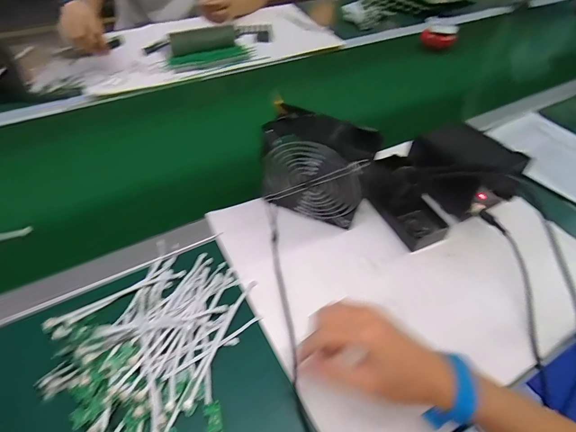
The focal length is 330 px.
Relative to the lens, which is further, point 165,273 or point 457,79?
point 457,79

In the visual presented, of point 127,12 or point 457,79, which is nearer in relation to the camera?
point 127,12

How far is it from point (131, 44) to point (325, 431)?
0.92 meters

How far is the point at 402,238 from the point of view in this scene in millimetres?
498

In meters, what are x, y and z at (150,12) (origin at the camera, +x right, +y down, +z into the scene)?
(-0.445, -0.656, 1.080)

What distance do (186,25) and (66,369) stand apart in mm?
881

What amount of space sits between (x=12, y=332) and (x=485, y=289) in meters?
0.67

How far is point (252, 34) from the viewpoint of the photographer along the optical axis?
0.93m

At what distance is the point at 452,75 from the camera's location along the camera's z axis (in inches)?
57.53

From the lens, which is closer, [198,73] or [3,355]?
[3,355]

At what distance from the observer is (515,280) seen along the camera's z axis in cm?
44.0

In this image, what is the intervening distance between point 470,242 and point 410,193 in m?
0.11

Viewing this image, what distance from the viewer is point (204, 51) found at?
0.85 m

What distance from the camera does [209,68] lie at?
77.7 cm

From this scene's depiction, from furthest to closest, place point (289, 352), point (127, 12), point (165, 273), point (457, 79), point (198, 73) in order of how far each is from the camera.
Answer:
point (457, 79) > point (127, 12) > point (198, 73) > point (165, 273) > point (289, 352)

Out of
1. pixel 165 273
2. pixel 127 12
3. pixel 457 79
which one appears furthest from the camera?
pixel 457 79

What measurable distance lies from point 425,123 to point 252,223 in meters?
1.53

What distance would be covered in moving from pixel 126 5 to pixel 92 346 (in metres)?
1.14

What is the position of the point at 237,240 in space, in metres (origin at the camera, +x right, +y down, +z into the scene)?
(-0.073, 0.035, 0.481)

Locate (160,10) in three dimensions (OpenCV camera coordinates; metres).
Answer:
(-0.406, -0.653, 1.064)

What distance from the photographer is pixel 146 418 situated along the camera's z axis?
334mm

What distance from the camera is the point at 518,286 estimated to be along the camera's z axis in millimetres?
435

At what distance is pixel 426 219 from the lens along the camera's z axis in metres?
0.51
